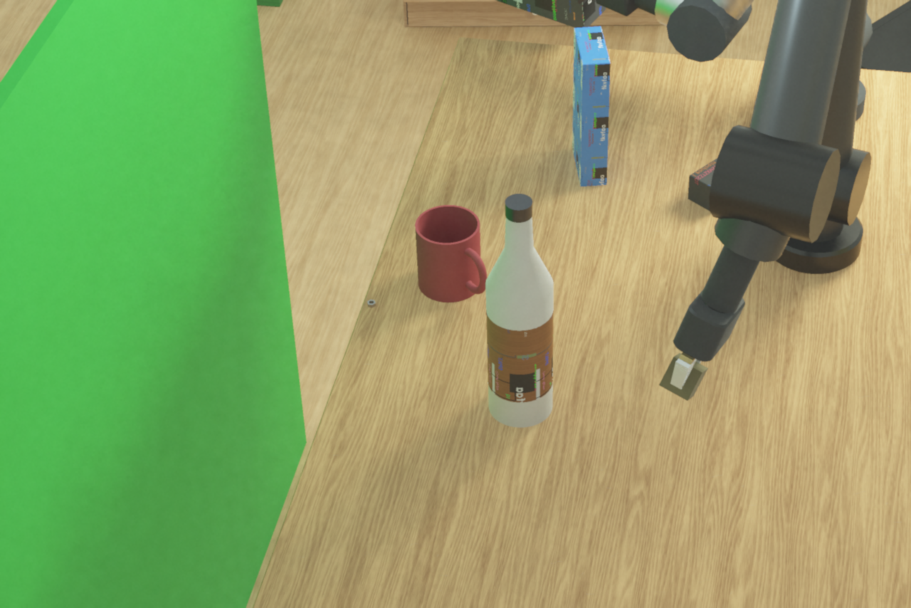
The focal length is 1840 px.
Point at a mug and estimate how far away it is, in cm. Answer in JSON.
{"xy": [449, 254], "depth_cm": 227.9}
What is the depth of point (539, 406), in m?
2.139
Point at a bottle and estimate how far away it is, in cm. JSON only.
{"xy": [519, 325], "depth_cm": 205.0}
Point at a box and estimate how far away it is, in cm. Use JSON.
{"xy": [591, 105], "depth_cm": 242.4}
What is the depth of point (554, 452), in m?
2.119
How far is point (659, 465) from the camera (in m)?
2.098
